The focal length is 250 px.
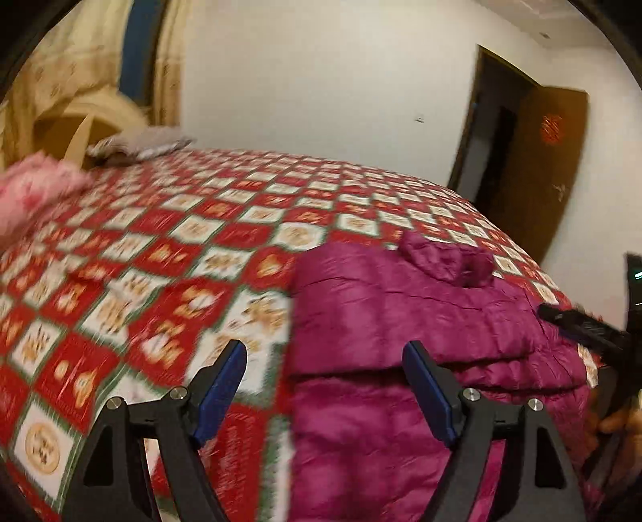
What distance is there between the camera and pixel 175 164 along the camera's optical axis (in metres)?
0.763

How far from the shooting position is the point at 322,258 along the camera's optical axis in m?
0.271

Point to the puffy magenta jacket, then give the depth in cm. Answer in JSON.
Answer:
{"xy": [381, 321], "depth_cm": 20.5}

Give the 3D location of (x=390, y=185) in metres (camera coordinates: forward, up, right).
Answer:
(0.869, 0.340, 0.254)

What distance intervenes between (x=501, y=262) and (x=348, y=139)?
1711 millimetres

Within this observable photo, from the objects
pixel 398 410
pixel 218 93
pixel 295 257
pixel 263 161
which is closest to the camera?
pixel 398 410

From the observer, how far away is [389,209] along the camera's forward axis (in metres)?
0.586

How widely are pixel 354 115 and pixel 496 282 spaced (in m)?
1.838

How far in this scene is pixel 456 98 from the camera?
1503mm

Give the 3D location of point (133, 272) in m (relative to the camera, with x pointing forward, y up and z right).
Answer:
(0.258, 0.004, -0.253)

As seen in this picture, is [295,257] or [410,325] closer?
[410,325]

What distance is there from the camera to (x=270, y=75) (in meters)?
1.425

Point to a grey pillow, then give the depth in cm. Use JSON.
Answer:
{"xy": [141, 145], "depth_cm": 79.2}

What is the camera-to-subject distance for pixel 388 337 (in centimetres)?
19.2

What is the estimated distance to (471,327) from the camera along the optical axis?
220mm

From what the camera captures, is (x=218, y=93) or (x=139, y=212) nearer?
(x=139, y=212)

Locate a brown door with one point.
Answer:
[542,169]

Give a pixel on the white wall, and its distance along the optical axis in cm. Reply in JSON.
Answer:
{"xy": [321, 80], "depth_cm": 148.5}

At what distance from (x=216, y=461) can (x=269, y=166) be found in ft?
2.854

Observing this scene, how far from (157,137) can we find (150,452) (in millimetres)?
1362

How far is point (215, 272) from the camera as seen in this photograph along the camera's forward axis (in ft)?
0.955
